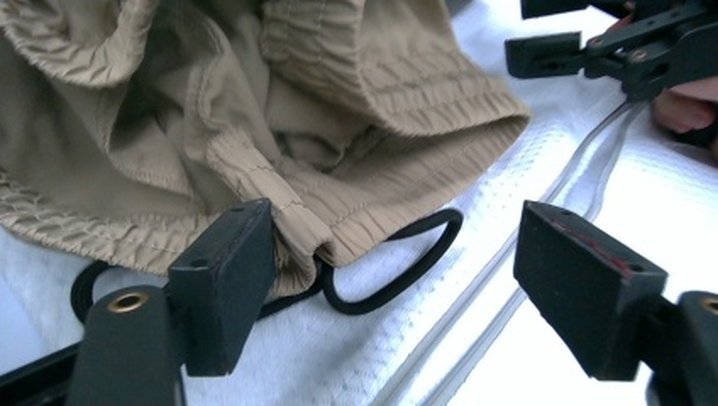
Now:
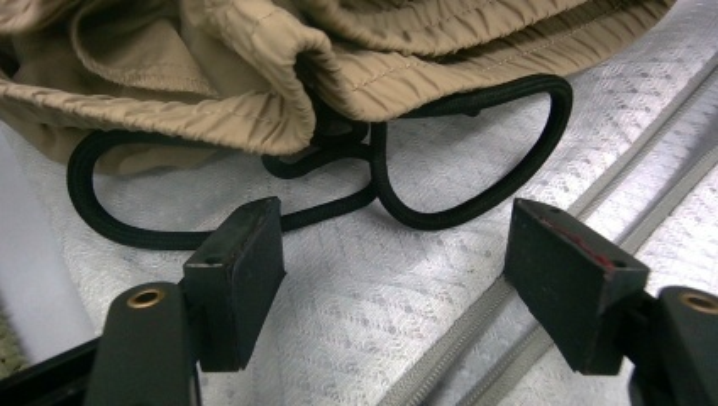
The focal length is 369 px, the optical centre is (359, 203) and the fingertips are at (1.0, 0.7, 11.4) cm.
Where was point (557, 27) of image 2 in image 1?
[454, 145]
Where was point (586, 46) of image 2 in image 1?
[473, 162]
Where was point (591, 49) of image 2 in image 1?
[476, 164]
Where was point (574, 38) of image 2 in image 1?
[465, 154]
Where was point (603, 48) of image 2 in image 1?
[483, 162]
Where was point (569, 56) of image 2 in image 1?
[462, 173]
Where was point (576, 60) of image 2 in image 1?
[467, 176]
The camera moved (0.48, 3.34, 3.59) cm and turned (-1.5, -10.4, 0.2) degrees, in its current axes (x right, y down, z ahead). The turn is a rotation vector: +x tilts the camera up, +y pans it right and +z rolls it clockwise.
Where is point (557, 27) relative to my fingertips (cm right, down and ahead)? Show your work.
Match in image 1: (454, 145)
Lens distortion: small
Without the rotation = (454, 145) rotated by (1.5, 10.4, -0.2) degrees = (530, 130)
Shift in y = 130 - 27 = 103 px
Pixels from centre = 130 - 203 = -73 px
Depth = (focal length * move down - pixels from centre * move ahead) / shift = (369 * 3.34 - (-73) * 3.59) / 103 = (1232.46 - (-262.07)) / 103 = 1494.53 / 103 = 14.5 cm
Right of the camera = (x - centre x) * depth / focal length = (557 - 359) * 14.5 / 369 = 7.8 cm
Down from the camera = (y - centre y) * depth / focal length = (27 - 203) * 14.5 / 369 = -6.9 cm
From the fingertips = (right, down, depth) - fingertips = (7.8, -6.9, 14.5) - (1.0, 0.7, 11.4) = (6.8, -7.6, 3.1) cm
Between the fingers? no
